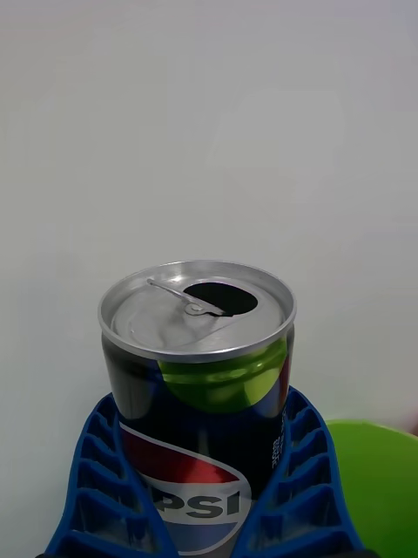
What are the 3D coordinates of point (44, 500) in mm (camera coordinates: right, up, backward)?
(-122, -164, -253)

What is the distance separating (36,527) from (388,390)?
33.7cm

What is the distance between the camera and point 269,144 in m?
0.231

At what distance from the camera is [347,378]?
0.322 metres

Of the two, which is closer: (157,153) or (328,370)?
(157,153)

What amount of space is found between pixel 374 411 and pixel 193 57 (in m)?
0.356

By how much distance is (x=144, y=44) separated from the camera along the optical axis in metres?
0.191

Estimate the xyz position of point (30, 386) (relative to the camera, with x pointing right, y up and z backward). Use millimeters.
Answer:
(-117, -70, -225)

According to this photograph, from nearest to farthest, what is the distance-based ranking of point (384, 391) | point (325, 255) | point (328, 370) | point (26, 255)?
1. point (26, 255)
2. point (325, 255)
3. point (328, 370)
4. point (384, 391)

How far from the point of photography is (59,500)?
257mm

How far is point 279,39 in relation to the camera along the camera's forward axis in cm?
21.3

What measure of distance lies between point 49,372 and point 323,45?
0.926 ft

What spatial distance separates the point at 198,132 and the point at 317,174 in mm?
94

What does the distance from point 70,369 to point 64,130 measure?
15.0cm

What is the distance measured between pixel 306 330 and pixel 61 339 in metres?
0.190

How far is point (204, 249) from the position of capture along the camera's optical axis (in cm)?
23.7

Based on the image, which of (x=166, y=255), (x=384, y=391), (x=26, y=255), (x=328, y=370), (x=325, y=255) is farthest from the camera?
(x=384, y=391)

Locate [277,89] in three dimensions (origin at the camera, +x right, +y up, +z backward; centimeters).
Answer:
(4.6, 12.5, -22.2)

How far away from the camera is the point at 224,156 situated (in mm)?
223

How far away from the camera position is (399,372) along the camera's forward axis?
34.5cm

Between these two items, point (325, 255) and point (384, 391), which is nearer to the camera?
point (325, 255)

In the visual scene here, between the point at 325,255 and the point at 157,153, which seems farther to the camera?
the point at 325,255

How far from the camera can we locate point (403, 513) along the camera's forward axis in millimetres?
319
